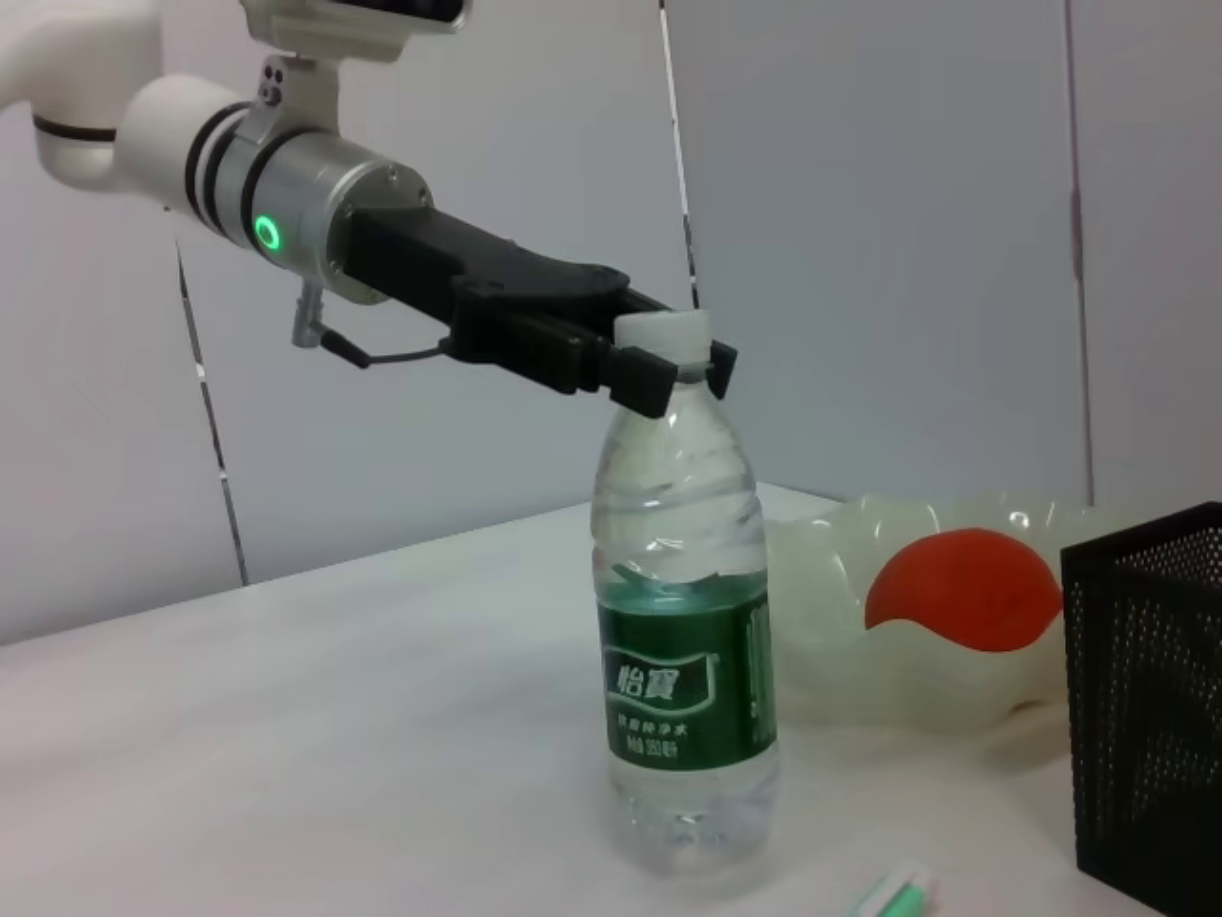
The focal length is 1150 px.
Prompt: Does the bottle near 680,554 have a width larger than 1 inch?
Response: yep

